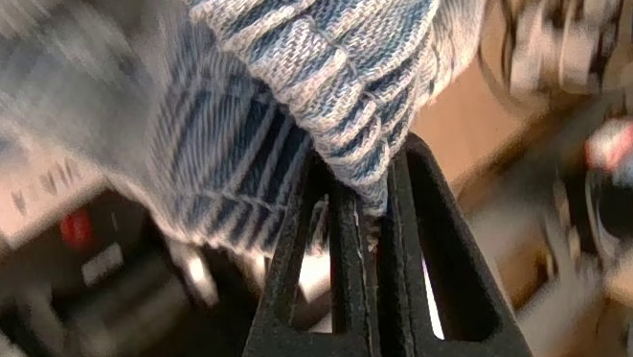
Relative to the camera, pixel column 618, row 17 sits at a depth of 123 centimetres.
Pixel column 566, row 82 is at a depth of 120 centimetres.
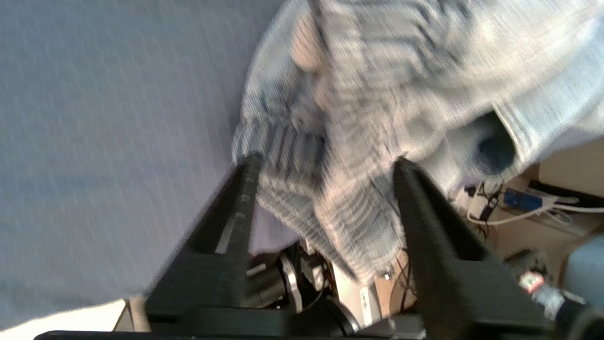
Relative to the camera, pixel column 229, row 43 sits at a depth of 17 centimetres.
Pixel column 159, row 139 is at a depth of 17 centimetres.
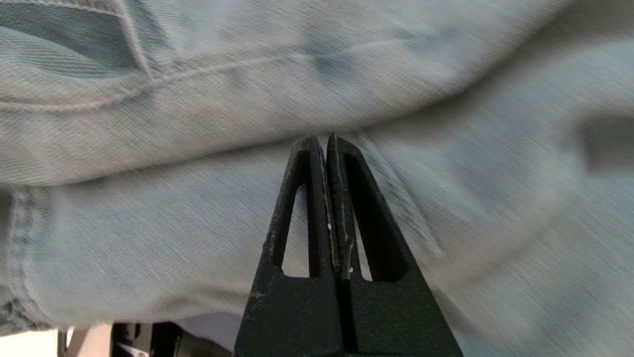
Relative to the camera, pixel column 437, row 204 sits at a depth of 16 centimetres.
Pixel column 425, row 123 is at a depth of 17 centimetres.
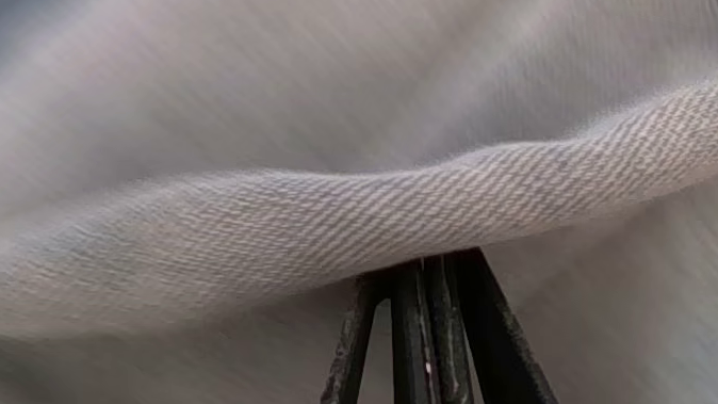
Relative to the camera, pixel column 458, row 2 sits at a depth of 16 centimetres.
Pixel column 355, row 35 is at a depth of 16 centimetres.
